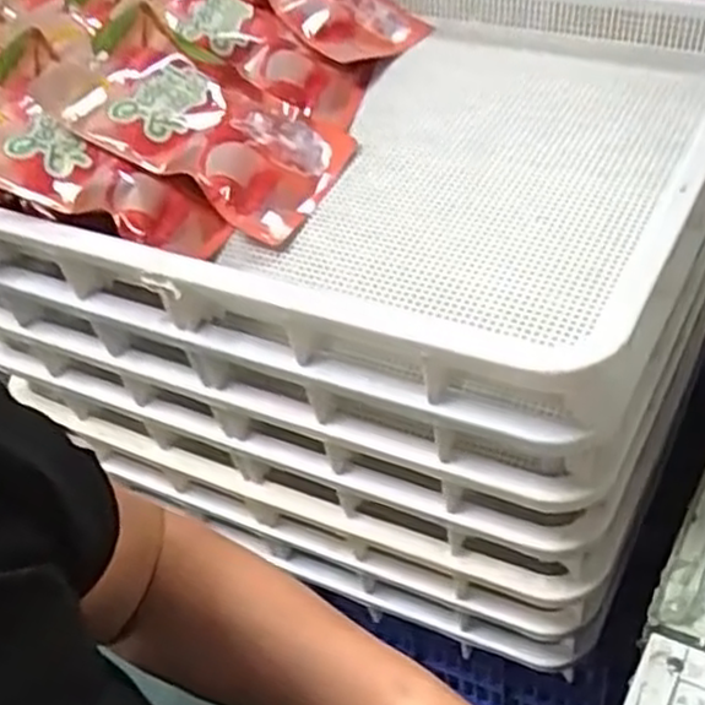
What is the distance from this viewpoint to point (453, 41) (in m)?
0.86

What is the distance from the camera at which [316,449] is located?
698 mm

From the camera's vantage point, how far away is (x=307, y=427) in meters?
0.65

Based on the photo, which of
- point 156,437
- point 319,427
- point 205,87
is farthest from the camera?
point 156,437

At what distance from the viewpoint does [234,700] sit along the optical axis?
449 mm

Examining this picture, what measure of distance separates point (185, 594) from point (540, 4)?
0.65m

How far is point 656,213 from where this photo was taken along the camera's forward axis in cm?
60.0

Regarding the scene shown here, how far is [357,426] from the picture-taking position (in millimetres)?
636

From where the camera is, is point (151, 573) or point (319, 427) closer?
point (151, 573)

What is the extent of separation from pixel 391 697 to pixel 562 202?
1.380ft

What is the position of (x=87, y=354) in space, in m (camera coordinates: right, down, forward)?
(-0.220, 0.004, 0.740)

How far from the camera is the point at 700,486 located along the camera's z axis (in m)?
0.64

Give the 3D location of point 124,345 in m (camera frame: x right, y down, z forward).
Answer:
(-0.185, -0.004, 0.723)

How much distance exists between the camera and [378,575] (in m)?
0.77

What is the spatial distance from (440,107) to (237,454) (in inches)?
14.25

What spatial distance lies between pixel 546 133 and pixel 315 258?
0.787 ft

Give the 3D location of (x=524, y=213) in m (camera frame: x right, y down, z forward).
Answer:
(0.135, -0.108, 0.678)

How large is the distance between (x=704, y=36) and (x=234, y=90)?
16.57 inches

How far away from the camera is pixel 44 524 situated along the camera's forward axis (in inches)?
12.04

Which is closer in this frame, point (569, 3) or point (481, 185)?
point (481, 185)

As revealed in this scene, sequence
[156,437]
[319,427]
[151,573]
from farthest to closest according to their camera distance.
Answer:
[156,437]
[319,427]
[151,573]

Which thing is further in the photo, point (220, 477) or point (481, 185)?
point (220, 477)

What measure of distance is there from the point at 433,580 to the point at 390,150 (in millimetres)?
374
